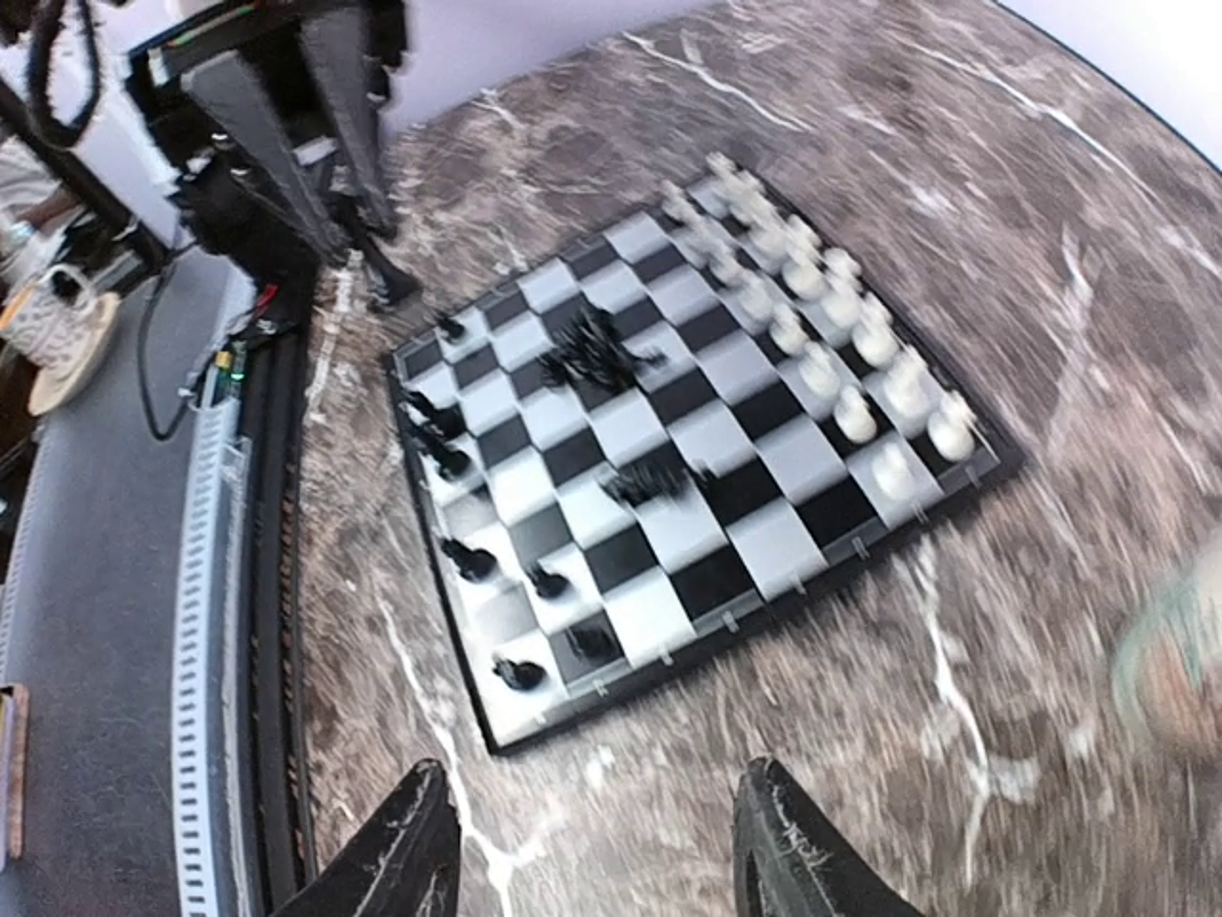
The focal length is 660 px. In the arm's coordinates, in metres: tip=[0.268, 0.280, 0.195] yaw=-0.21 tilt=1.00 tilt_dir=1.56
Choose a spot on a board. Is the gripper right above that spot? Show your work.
Board: pixel (676, 577)
Where the gripper would land: (731, 795)
Error right in the picture ≈ -0.017 m
Error up in the picture ≈ 0.097 m
Picture right, in the arm's axes = (cos(yaw), sin(yaw)) = (cos(-0.21), sin(-0.21)) = (0.978, -0.208)
Picture up, in the arm's axes = (-sin(yaw), cos(yaw)) = (0.208, 0.978)
Move = error right × picture right + error up × picture up = -0.017 × (0.978, -0.208) + 0.097 × (0.208, 0.978) = (0.004, 0.098) m
New position = tip + move = (0.268, 0.280) + (0.004, 0.098) = (0.272, 0.378) m
Length of the move = √(0.004² + 0.098²) = 0.098 m
Lined up (within 0.02 m)? 0.098 ≥ 0.02, so no
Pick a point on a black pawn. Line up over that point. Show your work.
Black pawn: pixel (472, 562)
Where the gripper would land: (731, 795)
Error right in the picture ≈ -0.115 m
Error up in the picture ≈ 0.113 m
Picture right, in the arm's axes = (cos(yaw), sin(yaw)) = (cos(-0.21), sin(-0.21)) = (0.978, -0.208)
Picture up, in the arm's axes = (-sin(yaw), cos(yaw)) = (0.208, 0.978)
Move = error right × picture right + error up × picture up = -0.115 × (0.978, -0.208) + 0.113 × (0.208, 0.978) = (-0.089, 0.134) m
New position = tip + move = (0.268, 0.280) + (-0.089, 0.134) = (0.179, 0.414) m
Length of the move = √((-0.089)² + 0.134²) = 0.161 m
Lined up before the move (within 0.02 m)? 0.161 ≥ 0.02, so no
